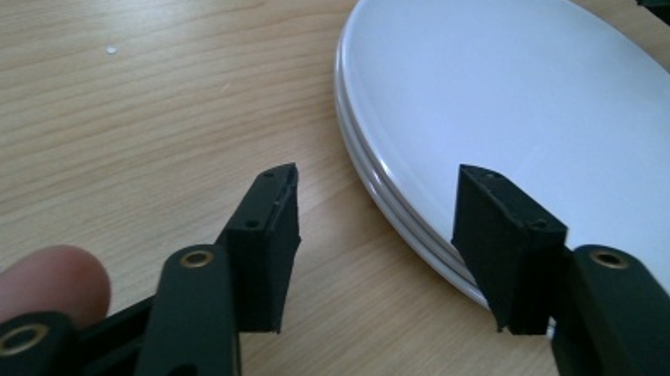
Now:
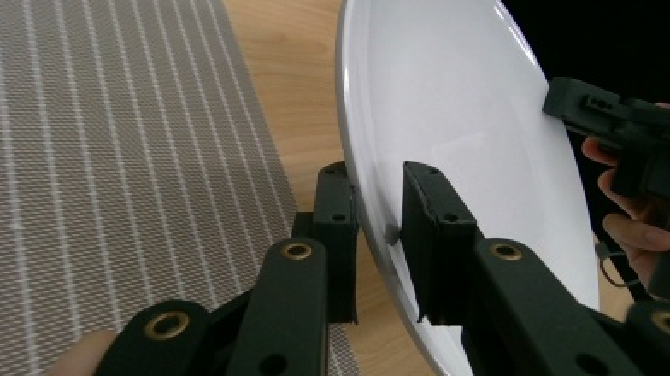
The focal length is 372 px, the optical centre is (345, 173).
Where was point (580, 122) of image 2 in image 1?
moved
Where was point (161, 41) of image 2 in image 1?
out of view
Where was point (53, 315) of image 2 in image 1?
out of view
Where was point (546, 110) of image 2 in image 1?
moved
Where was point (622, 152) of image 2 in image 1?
out of view
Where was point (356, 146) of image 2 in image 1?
moved
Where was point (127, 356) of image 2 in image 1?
on the gripper
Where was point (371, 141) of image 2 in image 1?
moved
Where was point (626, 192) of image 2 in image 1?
out of view
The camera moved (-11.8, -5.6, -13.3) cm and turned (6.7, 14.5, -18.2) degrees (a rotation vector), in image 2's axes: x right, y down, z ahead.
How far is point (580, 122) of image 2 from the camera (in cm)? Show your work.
Match in image 1: it moved, so can't triangulate
Depth by eye ≈ 22.4 cm
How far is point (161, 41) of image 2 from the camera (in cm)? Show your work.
Match in image 1: out of view, so can't triangulate
Depth by eye ≈ 21.9 cm
